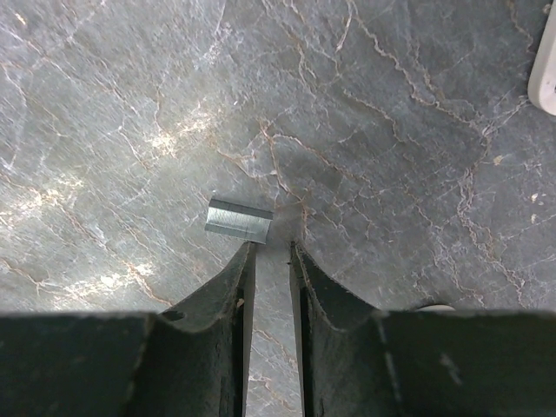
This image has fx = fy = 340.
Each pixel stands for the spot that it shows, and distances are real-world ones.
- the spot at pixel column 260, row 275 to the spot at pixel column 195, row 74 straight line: 0.093 m.
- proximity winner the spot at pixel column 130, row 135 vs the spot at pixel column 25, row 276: The spot at pixel column 130, row 135.
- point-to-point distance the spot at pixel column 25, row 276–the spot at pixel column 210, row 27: 0.150 m.
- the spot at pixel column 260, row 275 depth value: 0.162 m.
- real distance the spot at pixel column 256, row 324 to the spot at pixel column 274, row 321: 0.010 m.
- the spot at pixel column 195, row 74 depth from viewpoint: 0.114 m.
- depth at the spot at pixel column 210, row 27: 0.106 m.
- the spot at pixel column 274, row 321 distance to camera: 0.180 m.
